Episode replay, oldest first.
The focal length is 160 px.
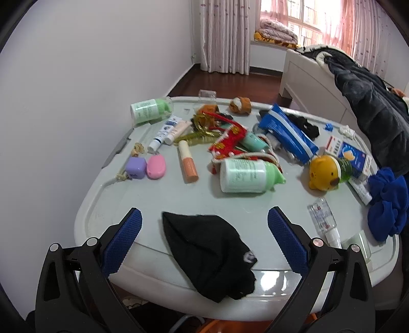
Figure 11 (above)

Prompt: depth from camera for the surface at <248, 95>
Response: 128.8 centimetres

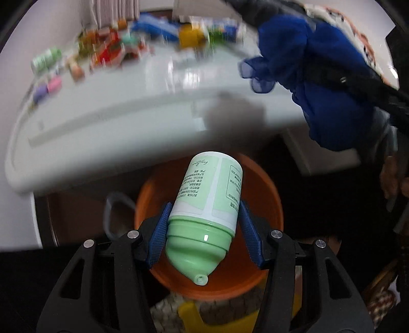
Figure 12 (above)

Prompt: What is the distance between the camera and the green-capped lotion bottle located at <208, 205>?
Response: 9.5 centimetres

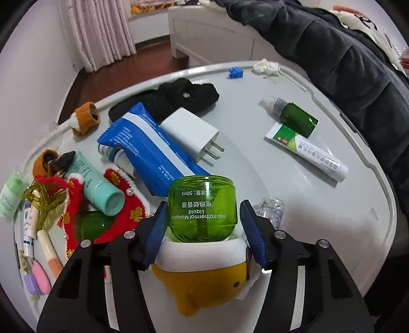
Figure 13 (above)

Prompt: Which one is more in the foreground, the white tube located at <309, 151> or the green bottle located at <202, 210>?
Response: the green bottle

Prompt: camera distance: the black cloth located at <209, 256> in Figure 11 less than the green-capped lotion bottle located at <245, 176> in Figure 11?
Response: yes

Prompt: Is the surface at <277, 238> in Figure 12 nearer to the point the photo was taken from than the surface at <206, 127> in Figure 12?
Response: yes

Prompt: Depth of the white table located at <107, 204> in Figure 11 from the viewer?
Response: 21.2 centimetres

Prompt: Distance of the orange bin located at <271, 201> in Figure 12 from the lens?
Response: 26.6 centimetres

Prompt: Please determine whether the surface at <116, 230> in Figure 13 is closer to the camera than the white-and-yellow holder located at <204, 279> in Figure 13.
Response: no

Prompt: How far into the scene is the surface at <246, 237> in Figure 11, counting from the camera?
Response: 18.3 centimetres

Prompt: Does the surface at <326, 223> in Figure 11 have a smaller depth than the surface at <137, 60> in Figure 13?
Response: yes

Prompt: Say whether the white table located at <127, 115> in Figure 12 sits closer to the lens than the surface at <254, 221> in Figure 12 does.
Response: no

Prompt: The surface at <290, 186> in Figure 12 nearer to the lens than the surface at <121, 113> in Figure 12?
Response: no

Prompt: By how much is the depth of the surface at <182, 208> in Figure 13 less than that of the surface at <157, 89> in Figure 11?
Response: 81.3 centimetres

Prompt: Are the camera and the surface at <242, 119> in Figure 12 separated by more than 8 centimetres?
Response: yes

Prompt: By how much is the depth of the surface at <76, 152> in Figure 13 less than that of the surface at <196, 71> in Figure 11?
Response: 149.0 centimetres

